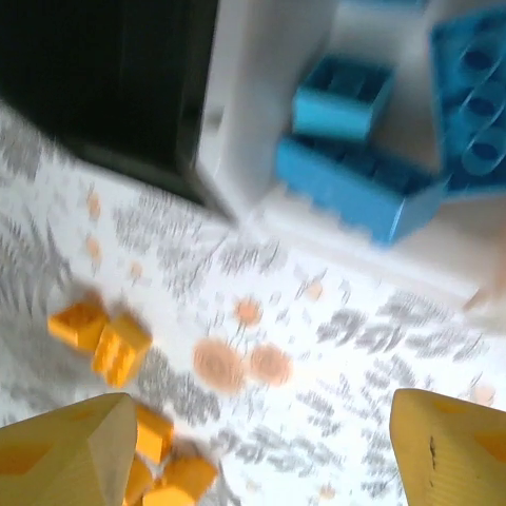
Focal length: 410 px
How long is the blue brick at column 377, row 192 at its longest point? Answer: 0.067 m.
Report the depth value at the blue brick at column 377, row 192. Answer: 0.145 m.
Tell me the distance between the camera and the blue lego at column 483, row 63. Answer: 0.142 m.
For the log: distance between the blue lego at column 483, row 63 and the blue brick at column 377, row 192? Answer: 0.058 m.
